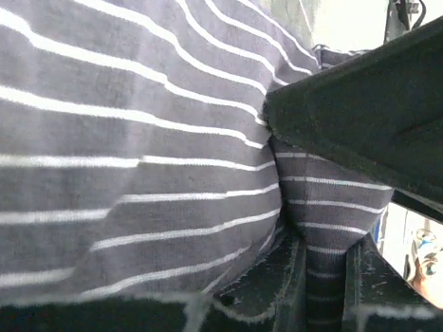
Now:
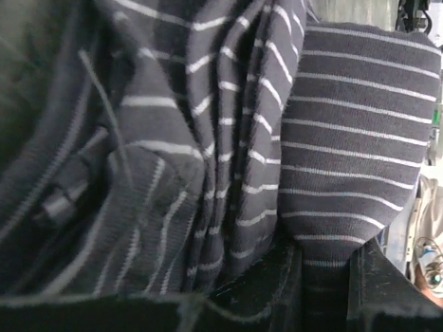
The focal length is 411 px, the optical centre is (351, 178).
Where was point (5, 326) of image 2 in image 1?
on the gripper
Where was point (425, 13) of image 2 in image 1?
out of view
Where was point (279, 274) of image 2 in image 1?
on the gripper
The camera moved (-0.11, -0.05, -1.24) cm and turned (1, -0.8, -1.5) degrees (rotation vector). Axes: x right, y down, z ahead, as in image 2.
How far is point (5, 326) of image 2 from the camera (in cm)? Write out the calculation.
In image 1: it moves with the camera, so can't triangulate
Depth ~ 3.3 cm
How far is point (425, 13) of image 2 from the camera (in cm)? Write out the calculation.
In image 1: out of view, so can't triangulate
Depth ~ 42.0 cm
